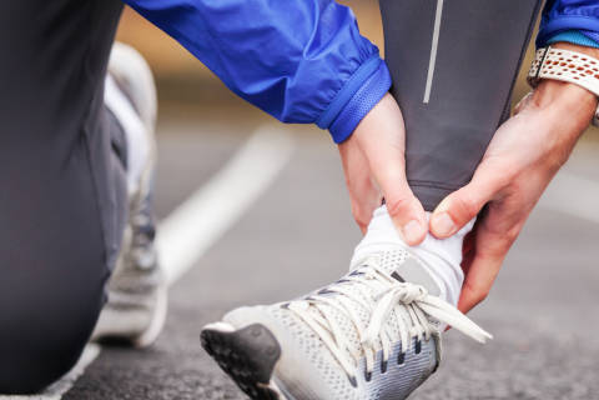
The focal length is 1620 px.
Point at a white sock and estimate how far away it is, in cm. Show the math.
Location: (424, 251)
Edges: (367, 230), (463, 273)
Apparent span = √((463 − 367)² + (273 − 230)²) = 105 px
Real span ≈ 7.8 cm
Depth = focal length × real span / apparent span = 1620 × 7.8 / 105 = 120.3 cm
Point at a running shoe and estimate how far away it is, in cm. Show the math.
Location: (140, 230)
Edges: (135, 50), (135, 345)
Apparent span = 345 − 50 = 295 px
Real span ≈ 29.1 cm
Depth = focal length × real span / apparent span = 1620 × 29.1 / 295 = 159.8 cm
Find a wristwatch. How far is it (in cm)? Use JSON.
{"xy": [583, 78], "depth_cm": 120.3}
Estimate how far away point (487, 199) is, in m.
1.191
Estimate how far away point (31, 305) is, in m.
1.306
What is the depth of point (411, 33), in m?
1.214
